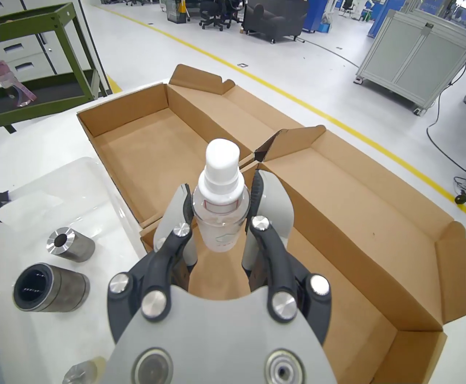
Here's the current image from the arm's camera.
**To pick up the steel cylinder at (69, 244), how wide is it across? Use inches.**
~1.6 inches

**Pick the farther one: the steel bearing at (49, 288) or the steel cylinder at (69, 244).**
The steel cylinder

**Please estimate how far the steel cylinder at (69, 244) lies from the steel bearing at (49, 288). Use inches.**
~2.3 inches

